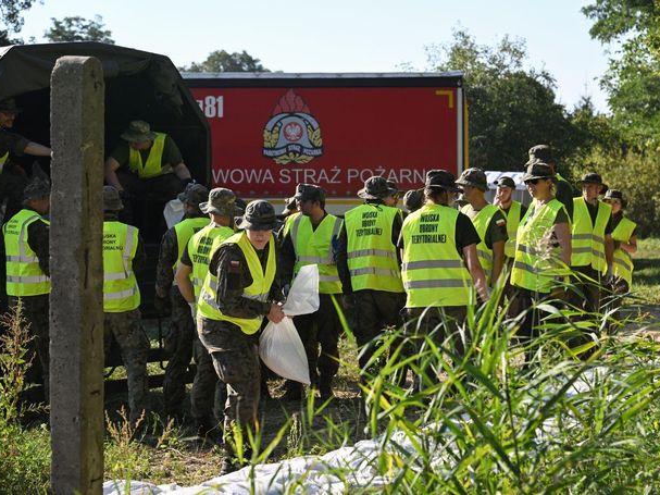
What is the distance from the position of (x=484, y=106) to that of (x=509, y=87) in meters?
1.36

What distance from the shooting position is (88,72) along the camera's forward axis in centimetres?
451

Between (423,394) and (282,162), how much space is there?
13415 millimetres

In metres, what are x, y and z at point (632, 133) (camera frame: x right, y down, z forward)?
(11.12, -4.20, 43.72)

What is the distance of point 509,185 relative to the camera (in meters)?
11.2

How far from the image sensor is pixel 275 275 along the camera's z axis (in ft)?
24.7

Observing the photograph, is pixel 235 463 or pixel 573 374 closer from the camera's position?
pixel 573 374

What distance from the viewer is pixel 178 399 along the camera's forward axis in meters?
9.08

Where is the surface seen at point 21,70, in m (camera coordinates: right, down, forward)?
(-2.30, -1.32, 8.85)

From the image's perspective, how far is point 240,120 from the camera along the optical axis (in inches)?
682

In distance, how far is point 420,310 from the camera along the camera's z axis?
8491 mm

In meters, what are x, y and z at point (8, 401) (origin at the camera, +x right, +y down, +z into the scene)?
(-1.67, 0.80, 6.16)

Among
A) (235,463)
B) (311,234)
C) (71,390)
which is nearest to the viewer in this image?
(71,390)

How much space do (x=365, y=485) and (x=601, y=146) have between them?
41848 mm

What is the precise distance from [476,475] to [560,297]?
5187mm

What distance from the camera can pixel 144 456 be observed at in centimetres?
723

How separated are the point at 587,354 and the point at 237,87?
11.1 metres

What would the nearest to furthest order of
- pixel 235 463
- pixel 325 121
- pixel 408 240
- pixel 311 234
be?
pixel 235 463
pixel 408 240
pixel 311 234
pixel 325 121

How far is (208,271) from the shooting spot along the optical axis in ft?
24.5

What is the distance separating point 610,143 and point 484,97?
31.8ft

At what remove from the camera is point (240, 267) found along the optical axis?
706cm

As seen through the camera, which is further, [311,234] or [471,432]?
[311,234]

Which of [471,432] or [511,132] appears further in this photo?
[511,132]
